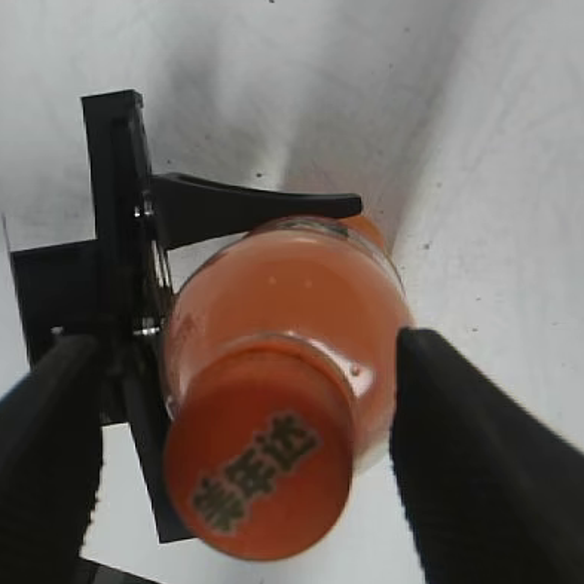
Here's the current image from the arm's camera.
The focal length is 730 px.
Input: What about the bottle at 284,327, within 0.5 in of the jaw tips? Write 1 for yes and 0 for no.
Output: 0
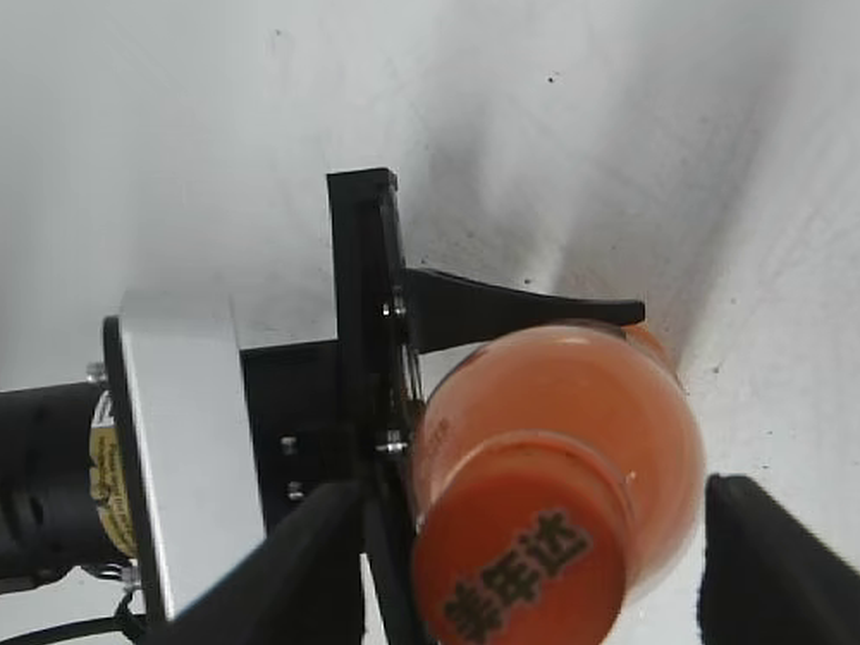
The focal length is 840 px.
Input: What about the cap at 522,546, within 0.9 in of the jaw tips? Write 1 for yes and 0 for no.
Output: 1
